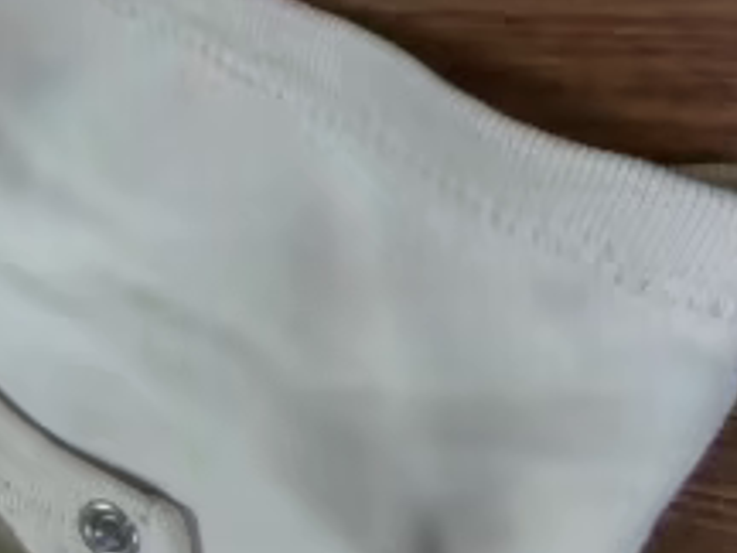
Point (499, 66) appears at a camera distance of 13.4 centimeters.
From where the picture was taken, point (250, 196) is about 14.1 centimeters away.
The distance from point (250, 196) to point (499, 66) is 3.4 centimeters.
